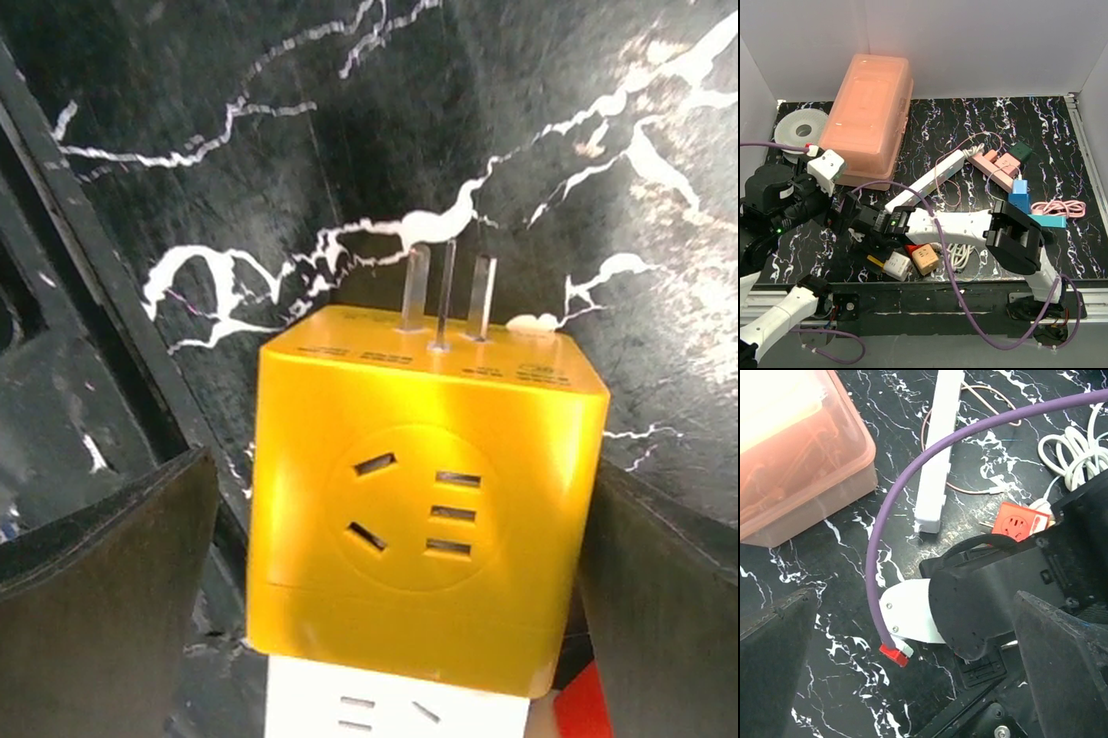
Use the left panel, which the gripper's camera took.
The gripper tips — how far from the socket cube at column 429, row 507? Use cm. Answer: 3.3 cm
